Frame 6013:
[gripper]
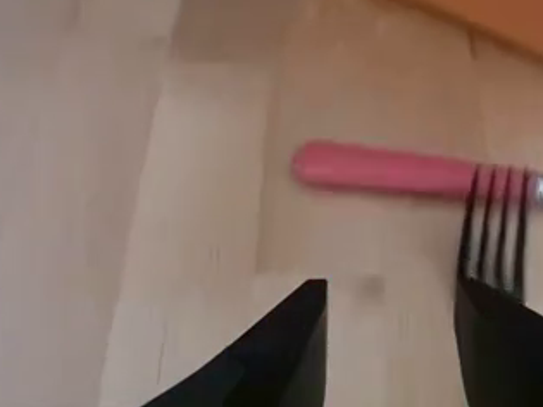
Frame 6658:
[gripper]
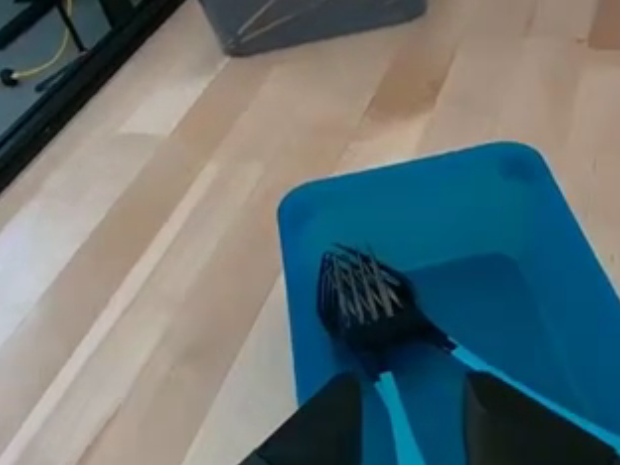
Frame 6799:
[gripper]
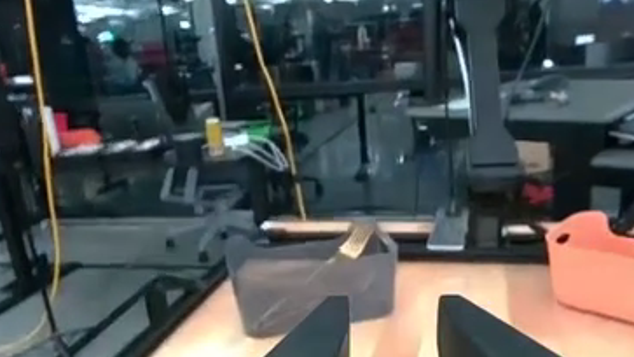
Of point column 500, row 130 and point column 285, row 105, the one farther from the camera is point column 285, row 105.
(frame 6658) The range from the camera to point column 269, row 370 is 32.3 cm.
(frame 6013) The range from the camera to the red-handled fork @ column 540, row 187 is 21.3 cm.
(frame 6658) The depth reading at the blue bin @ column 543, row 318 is 30.9 cm.
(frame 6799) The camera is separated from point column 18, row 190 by 283.5 cm.
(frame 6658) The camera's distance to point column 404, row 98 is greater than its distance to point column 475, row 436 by 37.8 cm.
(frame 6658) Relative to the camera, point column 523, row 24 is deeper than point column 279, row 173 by 7.5 cm.
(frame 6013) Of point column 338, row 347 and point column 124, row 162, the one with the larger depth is point column 124, row 162.
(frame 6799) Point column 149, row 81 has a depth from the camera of 321.5 cm.
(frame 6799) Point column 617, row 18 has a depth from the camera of 115.1 cm.
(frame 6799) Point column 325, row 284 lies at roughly 64.1 cm from the camera.
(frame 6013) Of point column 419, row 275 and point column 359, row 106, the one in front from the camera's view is point column 419, row 275.
